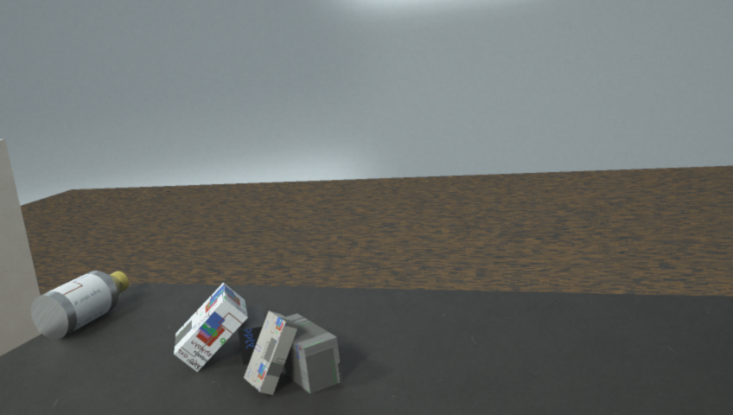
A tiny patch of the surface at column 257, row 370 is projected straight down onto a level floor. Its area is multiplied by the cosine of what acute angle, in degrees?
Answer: 59
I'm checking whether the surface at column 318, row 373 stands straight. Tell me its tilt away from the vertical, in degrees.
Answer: 0
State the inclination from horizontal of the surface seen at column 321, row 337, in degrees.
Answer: 1
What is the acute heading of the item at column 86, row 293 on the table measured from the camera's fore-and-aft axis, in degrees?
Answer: 22
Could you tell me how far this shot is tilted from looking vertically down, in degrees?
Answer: 77
